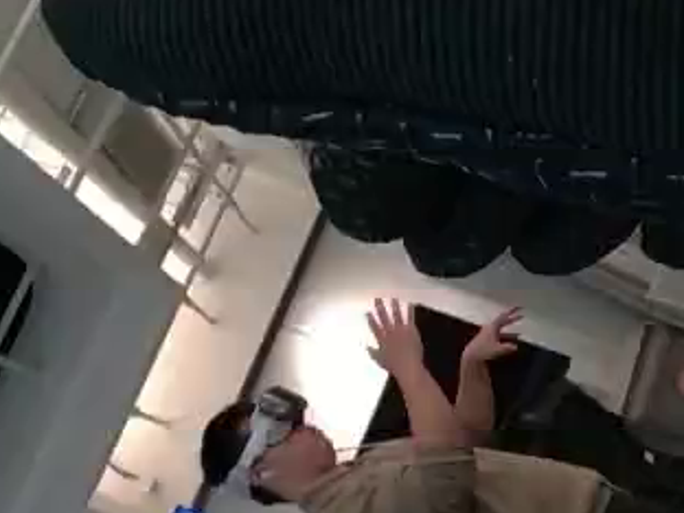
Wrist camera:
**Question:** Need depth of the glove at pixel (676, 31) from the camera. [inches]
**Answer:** Depth: 2.5 in.

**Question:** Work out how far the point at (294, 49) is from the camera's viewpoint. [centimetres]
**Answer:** About 8.1 cm from the camera.

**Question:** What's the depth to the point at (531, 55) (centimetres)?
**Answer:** Its depth is about 7.0 cm.

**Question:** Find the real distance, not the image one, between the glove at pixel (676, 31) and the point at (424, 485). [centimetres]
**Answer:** I get 126.2 cm.

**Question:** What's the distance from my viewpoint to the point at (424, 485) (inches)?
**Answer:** The camera is 50.1 in from the point at (424, 485).

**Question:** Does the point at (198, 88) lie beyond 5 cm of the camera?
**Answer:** Yes

